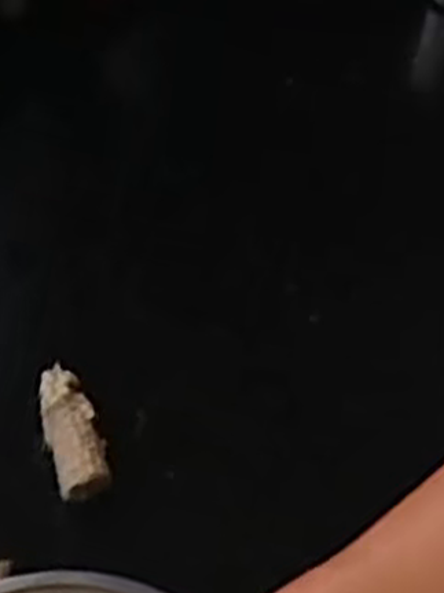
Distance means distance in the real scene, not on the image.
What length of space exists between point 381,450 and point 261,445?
75 mm

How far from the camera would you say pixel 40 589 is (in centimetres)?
50.3

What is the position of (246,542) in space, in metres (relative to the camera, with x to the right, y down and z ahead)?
(0.013, 0.143, 0.616)

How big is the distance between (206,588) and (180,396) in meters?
0.110

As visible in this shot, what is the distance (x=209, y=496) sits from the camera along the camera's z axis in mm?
618

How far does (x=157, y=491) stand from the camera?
617mm

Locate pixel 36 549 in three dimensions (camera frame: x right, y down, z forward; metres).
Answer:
(-0.111, 0.147, 0.598)

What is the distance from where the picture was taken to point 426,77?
3.343 feet

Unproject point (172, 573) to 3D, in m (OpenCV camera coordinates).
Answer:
(-0.031, 0.159, 0.606)

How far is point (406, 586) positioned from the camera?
386mm

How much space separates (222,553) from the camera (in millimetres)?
613

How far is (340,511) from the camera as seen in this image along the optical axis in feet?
2.049

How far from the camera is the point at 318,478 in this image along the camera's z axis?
62.6 centimetres

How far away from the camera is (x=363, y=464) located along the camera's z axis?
632 mm
